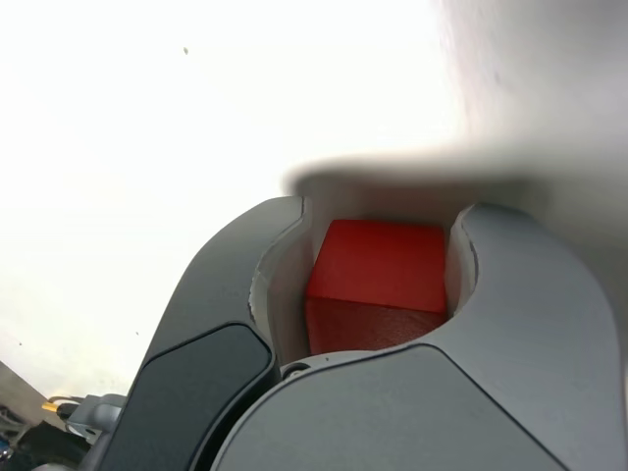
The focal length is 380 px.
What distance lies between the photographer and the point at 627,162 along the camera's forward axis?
104mm

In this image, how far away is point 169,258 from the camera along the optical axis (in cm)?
19.9

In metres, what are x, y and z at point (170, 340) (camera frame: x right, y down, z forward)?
(-0.027, 0.020, 0.073)

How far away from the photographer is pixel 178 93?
0.443ft

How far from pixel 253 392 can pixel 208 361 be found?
0.01 metres

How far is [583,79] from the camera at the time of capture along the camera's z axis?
9.5cm

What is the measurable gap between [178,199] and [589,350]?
15.4 cm

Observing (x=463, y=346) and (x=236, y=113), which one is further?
(x=236, y=113)

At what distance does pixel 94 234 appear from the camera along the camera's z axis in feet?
0.68

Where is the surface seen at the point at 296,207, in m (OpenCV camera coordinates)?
(-0.004, -0.008, 0.108)

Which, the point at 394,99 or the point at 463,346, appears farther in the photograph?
the point at 394,99

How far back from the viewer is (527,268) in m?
0.08

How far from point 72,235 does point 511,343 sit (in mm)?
227

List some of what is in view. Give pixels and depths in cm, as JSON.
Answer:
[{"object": "red cube", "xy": [378, 280], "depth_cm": 11.3}]

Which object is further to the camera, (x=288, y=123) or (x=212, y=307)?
(x=288, y=123)

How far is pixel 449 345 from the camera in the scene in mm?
62

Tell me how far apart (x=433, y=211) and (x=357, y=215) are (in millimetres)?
27

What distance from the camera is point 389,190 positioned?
13.3 cm
